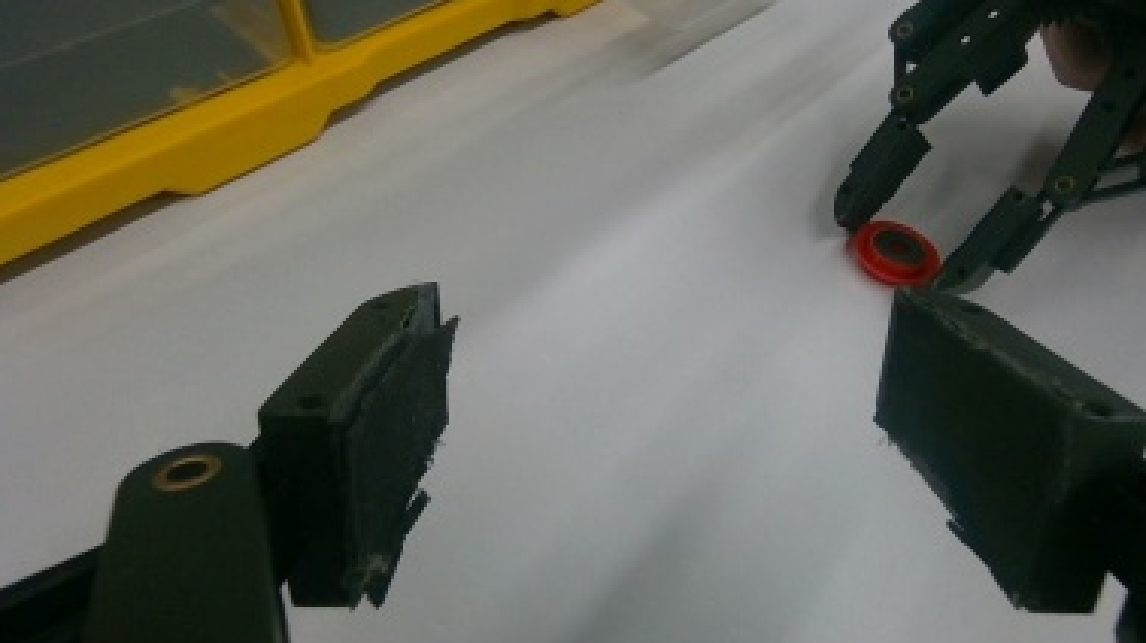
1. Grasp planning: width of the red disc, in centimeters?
2.8 cm.
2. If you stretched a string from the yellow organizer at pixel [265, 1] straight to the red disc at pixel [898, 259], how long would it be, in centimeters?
24.2 cm.
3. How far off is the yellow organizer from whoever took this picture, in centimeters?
23.3 cm.
